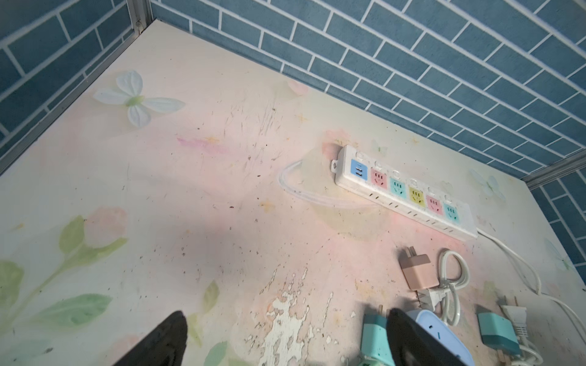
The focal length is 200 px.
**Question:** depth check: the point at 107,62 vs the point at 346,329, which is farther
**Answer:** the point at 107,62

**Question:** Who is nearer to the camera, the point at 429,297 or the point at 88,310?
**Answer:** the point at 88,310

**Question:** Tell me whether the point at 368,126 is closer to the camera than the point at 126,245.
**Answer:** nope

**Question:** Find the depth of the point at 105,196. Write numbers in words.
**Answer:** twenty-five centimetres

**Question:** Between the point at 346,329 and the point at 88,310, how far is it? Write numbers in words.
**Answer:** twenty-eight centimetres

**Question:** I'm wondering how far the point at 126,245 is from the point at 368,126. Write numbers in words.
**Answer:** fifty-two centimetres

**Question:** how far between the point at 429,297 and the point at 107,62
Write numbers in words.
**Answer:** sixty-four centimetres

